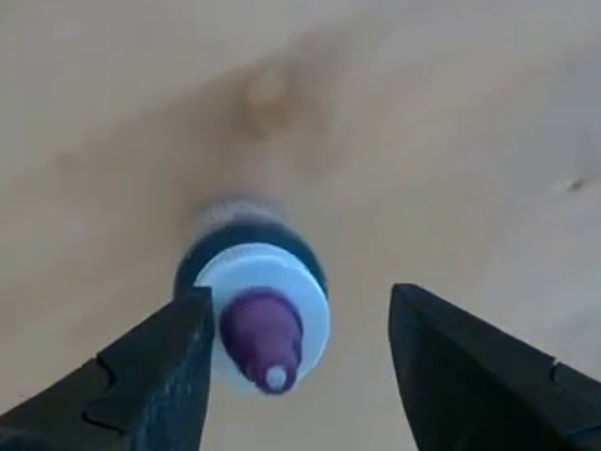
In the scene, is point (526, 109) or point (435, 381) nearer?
point (435, 381)

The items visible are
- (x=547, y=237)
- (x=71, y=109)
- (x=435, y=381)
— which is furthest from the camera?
(x=547, y=237)

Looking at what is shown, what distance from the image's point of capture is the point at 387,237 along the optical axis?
214 millimetres

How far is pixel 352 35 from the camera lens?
0.633ft

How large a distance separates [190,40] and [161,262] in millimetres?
75

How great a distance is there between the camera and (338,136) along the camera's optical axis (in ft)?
0.66

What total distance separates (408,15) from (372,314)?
0.346 ft

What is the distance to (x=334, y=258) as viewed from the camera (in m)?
0.21

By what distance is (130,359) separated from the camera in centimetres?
7.3

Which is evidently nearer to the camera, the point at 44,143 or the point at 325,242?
the point at 44,143

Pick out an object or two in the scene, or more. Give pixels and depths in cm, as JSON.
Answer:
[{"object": "food coloring bottle", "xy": [258, 311], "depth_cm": 10.6}, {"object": "white collar", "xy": [284, 278], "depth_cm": 11.1}]

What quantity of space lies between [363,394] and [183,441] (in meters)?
0.15

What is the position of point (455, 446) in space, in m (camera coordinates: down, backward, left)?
(0.030, -0.082, -0.020)

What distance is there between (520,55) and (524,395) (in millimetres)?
166

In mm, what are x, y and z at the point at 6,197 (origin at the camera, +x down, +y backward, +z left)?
(-9, -182, 97)

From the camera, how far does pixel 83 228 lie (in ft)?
0.62

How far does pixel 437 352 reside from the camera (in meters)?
0.09

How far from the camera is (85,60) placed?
177mm
